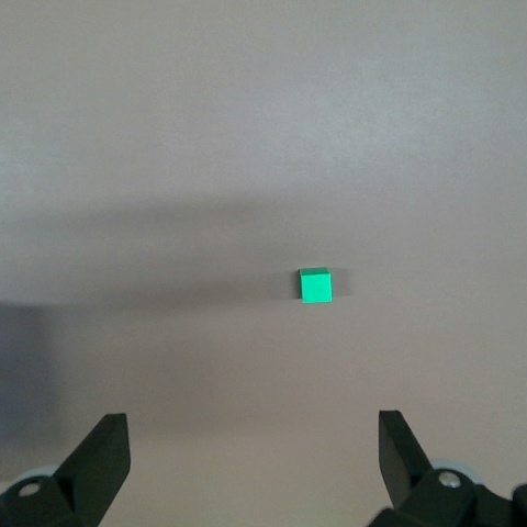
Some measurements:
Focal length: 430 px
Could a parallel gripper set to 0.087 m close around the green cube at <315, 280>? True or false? true
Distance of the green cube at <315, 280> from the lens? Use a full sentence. The distance from the camera to the green cube at <315, 280> is 51.0 cm.
